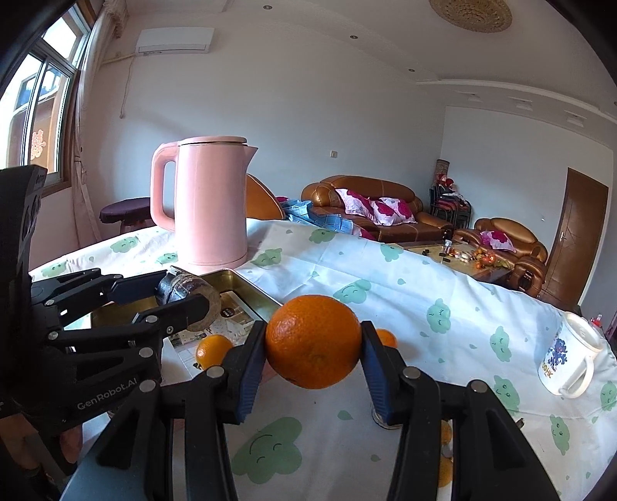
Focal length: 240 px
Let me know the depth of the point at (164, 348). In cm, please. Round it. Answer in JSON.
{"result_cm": 21}
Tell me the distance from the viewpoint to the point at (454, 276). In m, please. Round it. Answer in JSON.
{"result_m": 0.35}
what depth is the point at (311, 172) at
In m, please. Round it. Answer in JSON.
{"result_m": 2.73}
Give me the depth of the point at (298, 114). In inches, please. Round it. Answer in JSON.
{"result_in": 92}
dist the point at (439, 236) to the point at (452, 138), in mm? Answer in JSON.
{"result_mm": 2362}
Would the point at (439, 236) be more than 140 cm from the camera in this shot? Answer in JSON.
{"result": true}
